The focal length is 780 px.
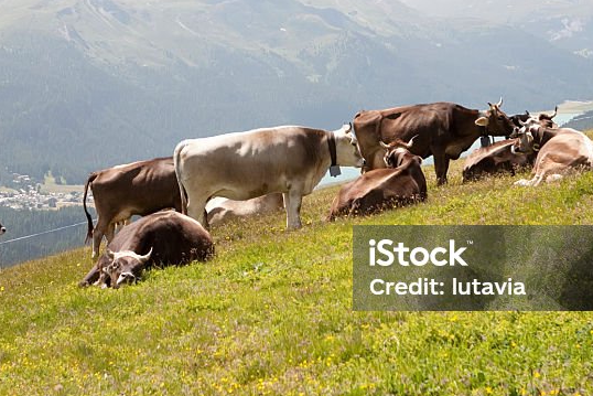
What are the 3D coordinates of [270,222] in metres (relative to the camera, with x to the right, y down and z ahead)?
(-0.87, 0.79, 25.89)

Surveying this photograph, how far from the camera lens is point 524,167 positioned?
24.4 m

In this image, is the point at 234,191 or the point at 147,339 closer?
the point at 147,339

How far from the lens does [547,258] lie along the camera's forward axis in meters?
11.9

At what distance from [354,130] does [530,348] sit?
19.3 m

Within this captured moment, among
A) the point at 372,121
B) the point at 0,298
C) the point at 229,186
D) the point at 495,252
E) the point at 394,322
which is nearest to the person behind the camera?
the point at 394,322

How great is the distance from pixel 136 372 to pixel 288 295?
3.58 m

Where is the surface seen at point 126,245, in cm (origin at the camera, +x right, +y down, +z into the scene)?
(-416, 115, 1893)

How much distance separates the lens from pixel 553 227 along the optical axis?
13.0 m

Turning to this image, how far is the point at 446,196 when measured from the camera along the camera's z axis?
21.1 meters

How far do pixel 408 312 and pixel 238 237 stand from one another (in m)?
12.1

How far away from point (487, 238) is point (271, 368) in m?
5.22

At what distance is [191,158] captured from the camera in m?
23.0

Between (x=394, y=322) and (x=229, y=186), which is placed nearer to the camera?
(x=394, y=322)

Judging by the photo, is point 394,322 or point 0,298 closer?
point 394,322

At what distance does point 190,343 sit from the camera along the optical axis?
39.3 feet

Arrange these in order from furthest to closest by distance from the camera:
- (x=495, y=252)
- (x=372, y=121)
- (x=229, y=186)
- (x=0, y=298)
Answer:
(x=372, y=121) → (x=229, y=186) → (x=0, y=298) → (x=495, y=252)

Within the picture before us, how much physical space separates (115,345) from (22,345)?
2176 millimetres

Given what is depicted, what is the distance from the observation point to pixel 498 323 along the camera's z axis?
1003 cm

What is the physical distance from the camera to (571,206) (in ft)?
48.0

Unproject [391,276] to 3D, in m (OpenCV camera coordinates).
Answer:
(1.58, 1.30, 13.34)

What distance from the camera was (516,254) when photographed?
12.7 meters

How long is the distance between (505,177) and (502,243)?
32.6 ft
